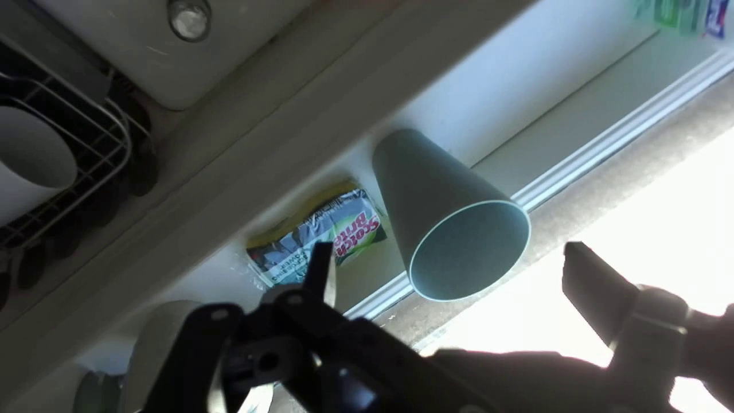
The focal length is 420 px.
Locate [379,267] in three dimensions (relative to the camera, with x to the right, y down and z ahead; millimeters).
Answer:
(10, 55, 395)

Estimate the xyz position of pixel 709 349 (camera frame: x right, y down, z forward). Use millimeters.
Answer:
(90, 37, 111)

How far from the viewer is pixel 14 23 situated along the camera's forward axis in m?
0.361

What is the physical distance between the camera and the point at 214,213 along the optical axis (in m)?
0.426

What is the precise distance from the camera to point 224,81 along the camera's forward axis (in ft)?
1.764

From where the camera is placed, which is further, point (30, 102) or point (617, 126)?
point (30, 102)

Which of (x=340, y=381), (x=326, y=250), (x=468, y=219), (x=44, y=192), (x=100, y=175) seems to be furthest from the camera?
(x=100, y=175)

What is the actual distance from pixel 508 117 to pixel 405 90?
0.341 ft

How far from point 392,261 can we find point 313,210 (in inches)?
3.51

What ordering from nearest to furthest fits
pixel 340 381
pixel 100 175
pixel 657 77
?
pixel 340 381, pixel 657 77, pixel 100 175

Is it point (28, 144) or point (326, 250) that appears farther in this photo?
point (28, 144)

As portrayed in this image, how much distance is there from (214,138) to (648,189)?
45.6 cm

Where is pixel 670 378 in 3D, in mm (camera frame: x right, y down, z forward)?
(57, 32, 80)

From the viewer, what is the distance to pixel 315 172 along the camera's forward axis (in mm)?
358

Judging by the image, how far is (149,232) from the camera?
0.513 metres

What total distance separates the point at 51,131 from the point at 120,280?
0.178 m

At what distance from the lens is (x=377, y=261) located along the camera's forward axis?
1.307 ft

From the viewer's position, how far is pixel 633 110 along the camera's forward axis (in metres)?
0.349

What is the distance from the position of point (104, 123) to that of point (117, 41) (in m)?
0.092

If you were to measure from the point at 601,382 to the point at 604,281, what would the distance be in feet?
0.207

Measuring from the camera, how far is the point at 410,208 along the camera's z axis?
28.3 centimetres

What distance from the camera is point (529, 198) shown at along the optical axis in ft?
1.210

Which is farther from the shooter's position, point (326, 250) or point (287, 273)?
point (287, 273)
